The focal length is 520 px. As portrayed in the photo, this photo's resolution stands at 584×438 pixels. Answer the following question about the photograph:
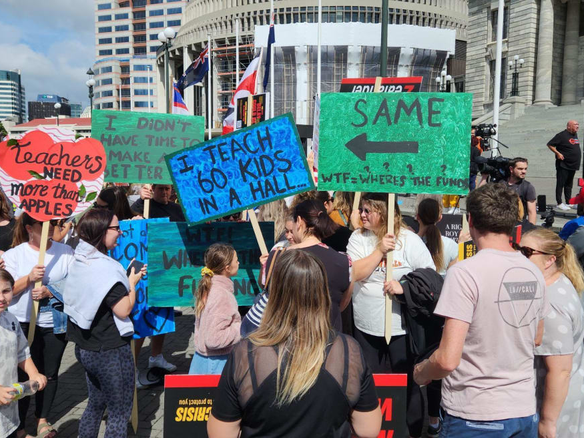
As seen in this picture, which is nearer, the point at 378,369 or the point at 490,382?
the point at 490,382

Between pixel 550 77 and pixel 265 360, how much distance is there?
40.4 m

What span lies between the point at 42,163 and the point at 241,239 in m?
1.70

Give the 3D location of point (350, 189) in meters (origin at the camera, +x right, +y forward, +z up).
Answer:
(0.43, 3.77, 0.22)

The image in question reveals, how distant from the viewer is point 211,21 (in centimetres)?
6770

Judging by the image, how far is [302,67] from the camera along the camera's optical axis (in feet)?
157

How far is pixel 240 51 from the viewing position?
65541mm

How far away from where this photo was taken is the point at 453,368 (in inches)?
90.7

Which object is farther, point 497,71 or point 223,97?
point 223,97

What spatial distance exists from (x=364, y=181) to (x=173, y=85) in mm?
7215

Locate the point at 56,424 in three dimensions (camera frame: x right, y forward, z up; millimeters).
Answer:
(-1926, 4142, -1678)

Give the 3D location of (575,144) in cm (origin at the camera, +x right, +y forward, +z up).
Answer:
(598, 1113, 157)

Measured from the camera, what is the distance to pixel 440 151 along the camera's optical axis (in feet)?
11.9

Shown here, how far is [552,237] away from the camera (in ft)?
9.34

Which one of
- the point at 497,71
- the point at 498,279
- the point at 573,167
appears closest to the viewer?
the point at 498,279

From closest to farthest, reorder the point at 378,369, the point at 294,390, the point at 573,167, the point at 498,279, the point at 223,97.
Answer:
the point at 294,390 → the point at 498,279 → the point at 378,369 → the point at 573,167 → the point at 223,97

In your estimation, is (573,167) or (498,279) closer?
(498,279)

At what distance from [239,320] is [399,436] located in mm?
1217

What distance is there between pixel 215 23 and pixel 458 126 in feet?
228

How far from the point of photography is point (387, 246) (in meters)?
3.48

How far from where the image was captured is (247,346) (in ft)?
6.26

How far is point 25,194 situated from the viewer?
3.92 metres

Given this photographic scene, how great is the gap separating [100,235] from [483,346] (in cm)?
240
